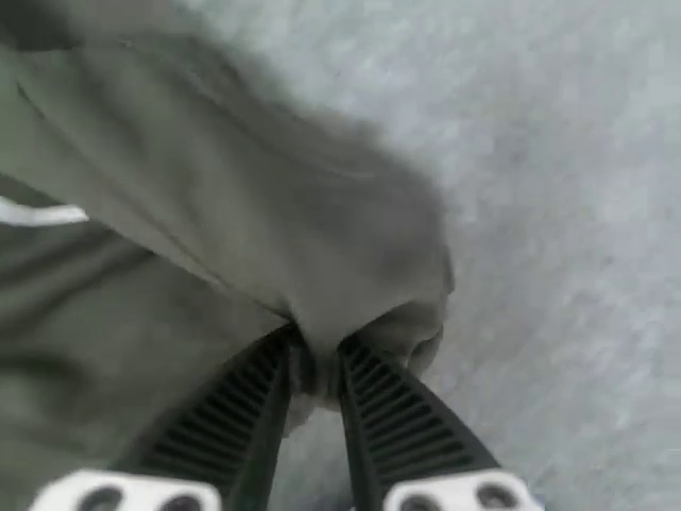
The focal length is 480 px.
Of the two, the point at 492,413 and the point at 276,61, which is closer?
the point at 276,61

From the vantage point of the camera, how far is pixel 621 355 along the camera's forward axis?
9.93 inches

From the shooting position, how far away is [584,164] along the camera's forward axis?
0.755 ft

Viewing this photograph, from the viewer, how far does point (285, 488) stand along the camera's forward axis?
210mm

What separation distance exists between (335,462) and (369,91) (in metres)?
0.161

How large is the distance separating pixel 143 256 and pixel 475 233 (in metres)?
0.139

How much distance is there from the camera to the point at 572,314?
24.0 centimetres

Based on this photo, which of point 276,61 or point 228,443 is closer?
point 228,443

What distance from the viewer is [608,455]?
0.259 m

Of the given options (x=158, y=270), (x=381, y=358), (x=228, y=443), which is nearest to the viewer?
(x=228, y=443)

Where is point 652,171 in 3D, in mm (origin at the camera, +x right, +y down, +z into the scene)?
(152, -43, 242)

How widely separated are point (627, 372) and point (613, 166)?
10.8cm

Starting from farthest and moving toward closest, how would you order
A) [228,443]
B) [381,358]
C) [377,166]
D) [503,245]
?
[503,245], [377,166], [381,358], [228,443]

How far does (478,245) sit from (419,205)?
0.036 metres

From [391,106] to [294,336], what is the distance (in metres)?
0.115

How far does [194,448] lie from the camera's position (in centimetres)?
8.3

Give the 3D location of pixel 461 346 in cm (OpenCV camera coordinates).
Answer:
(5.2, 4.2, 22.4)

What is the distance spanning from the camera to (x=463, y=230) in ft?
0.711

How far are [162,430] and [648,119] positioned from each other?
0.256 m

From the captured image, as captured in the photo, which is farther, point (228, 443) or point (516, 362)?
point (516, 362)

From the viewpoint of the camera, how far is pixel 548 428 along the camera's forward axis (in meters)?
0.246

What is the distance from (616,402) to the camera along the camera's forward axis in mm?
256

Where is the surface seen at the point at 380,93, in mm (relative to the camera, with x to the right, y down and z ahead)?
(12, -67, 198)
